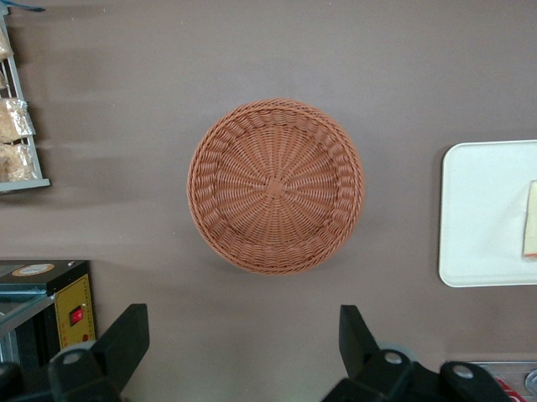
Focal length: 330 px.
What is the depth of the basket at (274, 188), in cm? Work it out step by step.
Actual size ≈ 28.8 cm
Edge pixels: (187, 186), (363, 186)
Size in the image = 363 − 187 = 176 px
Depth = focal length × actual size / size in the image = 330 × 28.8 / 176 = 54.0 cm
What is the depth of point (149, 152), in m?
0.59
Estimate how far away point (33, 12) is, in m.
0.56
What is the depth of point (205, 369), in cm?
65.1
